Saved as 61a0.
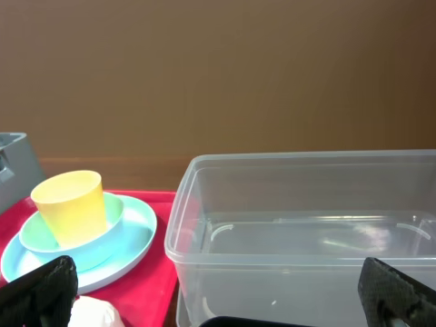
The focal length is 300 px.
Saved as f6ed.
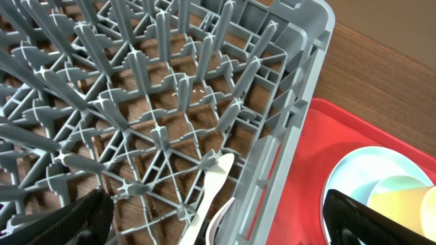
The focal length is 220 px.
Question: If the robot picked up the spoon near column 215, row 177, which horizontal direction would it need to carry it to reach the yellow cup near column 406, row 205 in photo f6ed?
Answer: Right

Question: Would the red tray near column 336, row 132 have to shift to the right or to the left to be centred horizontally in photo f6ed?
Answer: Left

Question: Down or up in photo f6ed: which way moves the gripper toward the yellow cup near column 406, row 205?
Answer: Down

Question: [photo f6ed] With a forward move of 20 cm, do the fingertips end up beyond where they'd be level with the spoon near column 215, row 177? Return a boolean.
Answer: True

